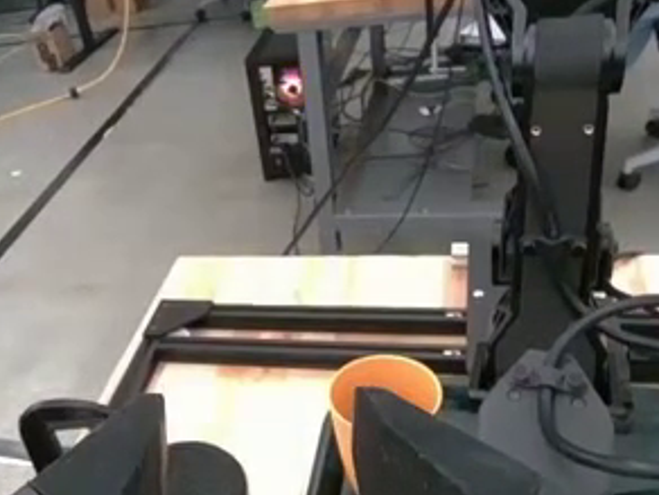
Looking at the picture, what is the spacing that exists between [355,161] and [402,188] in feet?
0.765

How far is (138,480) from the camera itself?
0.075 m

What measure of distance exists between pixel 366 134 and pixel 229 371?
2.094 meters

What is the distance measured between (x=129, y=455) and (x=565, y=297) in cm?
37.3

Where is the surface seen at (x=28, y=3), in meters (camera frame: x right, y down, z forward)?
(-2.379, -1.941, 5.562)

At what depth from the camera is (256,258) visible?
2.884 feet

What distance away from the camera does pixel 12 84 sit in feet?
14.890

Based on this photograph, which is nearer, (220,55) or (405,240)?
(405,240)

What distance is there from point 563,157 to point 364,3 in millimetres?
1555

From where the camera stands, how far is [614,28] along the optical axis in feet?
1.248

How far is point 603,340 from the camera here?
0.434 metres

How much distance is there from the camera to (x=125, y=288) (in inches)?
95.54

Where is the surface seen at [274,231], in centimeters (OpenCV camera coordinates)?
(-20.8, -5.5, 264.8)

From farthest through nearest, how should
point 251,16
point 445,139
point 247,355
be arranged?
point 251,16, point 445,139, point 247,355

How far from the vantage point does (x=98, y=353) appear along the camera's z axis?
213.6 centimetres

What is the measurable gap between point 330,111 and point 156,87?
219.8 cm

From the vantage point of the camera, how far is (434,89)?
2.848 m

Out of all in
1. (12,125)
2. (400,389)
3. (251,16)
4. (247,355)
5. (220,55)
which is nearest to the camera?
(400,389)

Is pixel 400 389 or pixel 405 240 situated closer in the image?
pixel 400 389

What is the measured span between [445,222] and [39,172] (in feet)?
6.638

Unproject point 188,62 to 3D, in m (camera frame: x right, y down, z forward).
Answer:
(-0.859, -1.113, 4.397)

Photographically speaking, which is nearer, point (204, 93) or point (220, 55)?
point (204, 93)

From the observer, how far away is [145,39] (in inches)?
194.88
